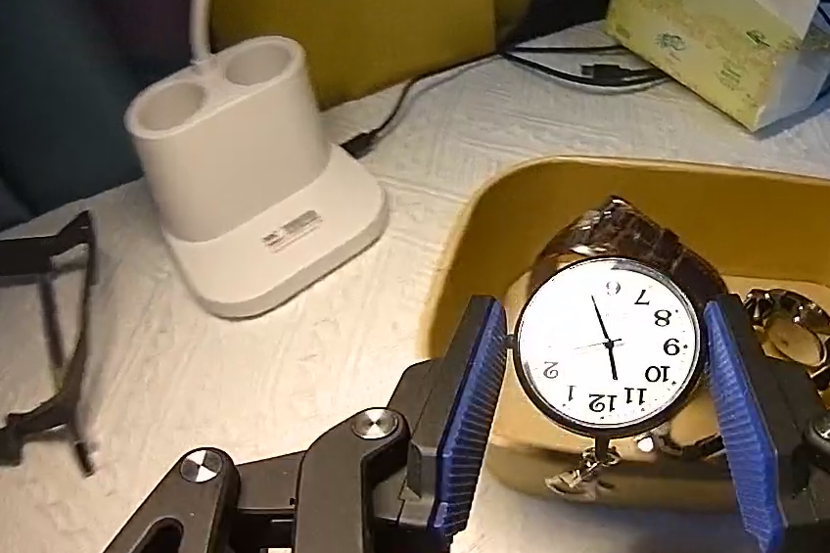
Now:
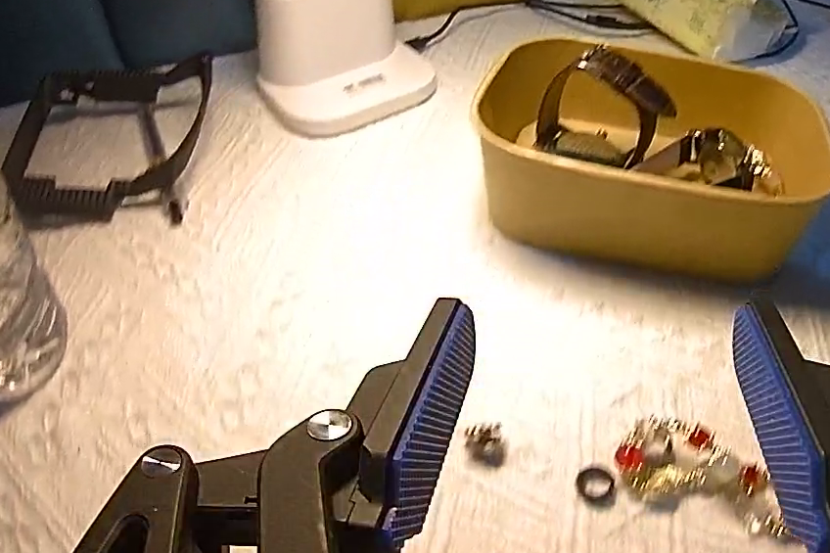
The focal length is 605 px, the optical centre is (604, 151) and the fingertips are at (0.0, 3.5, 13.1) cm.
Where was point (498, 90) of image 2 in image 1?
[468, 265]
